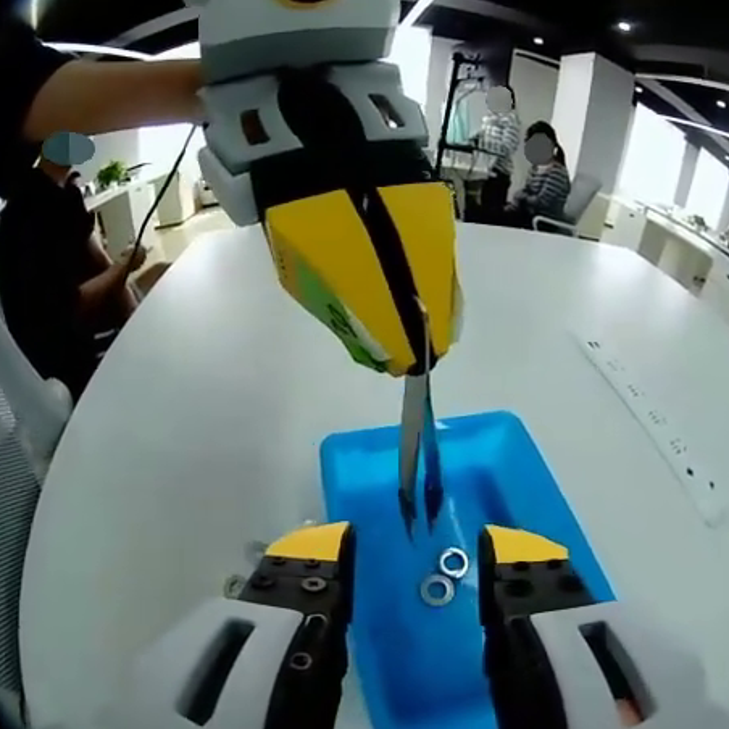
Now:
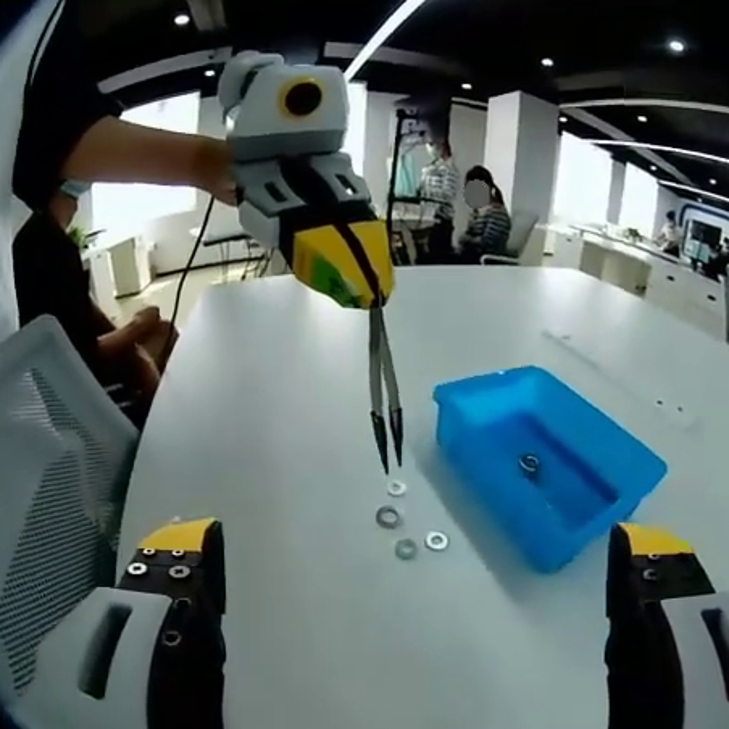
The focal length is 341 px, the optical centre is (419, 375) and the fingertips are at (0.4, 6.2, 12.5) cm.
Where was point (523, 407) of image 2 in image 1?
[482, 465]
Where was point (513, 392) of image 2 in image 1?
[475, 446]
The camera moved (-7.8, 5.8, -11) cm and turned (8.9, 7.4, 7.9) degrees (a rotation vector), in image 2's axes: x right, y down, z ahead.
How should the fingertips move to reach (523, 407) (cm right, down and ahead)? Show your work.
Match in image 1: (482, 465)
Lens distortion: small
With the camera's turn undone = (482, 465) rotated by (-8.9, -7.4, -7.9) degrees = (455, 515)
Parallax in y = 515 − 407 = 108 px
Pixels from centre = 515 − 375 = 140 px
Depth = (focal length × move down − pixels from centre × move ahead) / parallax = (341 × 5.8 − 140 × (-11)) / 108 = (1977.8 − (-1540)) / 108 = 3517.8 / 108 = 32.6 cm
Right of the camera ≈ 10.3 cm
Down from the camera ≈ 3.2 cm
From the fingertips = (right, down, depth) − fingertips = (10.3, 3.2, 32.6) − (0.4, 6.2, 12.5) = (9.9, -3.0, 20.1) cm
If I closed now, would that point be between the fingertips? no
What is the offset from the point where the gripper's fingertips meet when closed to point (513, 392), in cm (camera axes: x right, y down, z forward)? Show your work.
Match in image 1: (475, 446)
Lens distortion: small
With the camera's turn undone = (475, 446) rotated by (-8.9, -7.4, -7.9) degrees = (445, 496)
Parallax in y = 496 − 392 = 104 px
Pixels from centre = 496 − 375 = 121 px
Depth = (focal length × move down − pixels from centre × move ahead) / parallax = (341 × 5.8 − 121 × (-11)) / 104 = (1977.8 − (-1331)) / 104 = 3308.8 / 104 = 31.8 cm
Right of the camera ≈ 9.0 cm
Down from the camera ≈ 1.7 cm
From the fingertips = (right, down, depth) − fingertips = (9.0, 1.7, 31.8) − (0.4, 6.2, 12.5) = (8.6, -4.5, 19.3) cm
If I closed now, would that point be between the fingertips? no
